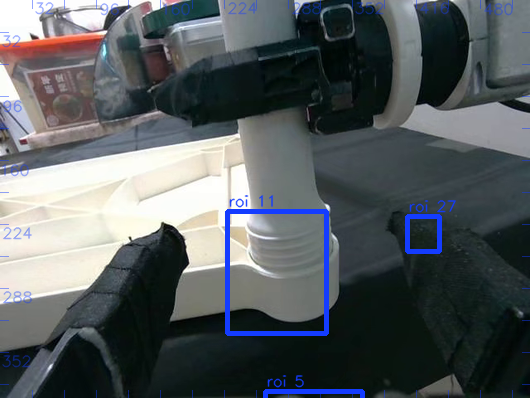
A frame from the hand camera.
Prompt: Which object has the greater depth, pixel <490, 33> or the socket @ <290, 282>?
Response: The socket @ <290, 282>

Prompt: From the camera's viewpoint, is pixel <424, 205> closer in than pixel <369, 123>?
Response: No

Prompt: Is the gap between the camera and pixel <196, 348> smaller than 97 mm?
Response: No

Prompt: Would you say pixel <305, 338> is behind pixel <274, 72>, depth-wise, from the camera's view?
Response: Yes

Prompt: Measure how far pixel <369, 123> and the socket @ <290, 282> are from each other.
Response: 98 mm

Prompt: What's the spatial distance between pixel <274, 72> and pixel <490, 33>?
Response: 94 mm

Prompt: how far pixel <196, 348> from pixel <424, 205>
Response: 228 mm

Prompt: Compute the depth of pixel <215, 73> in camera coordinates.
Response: 135 mm

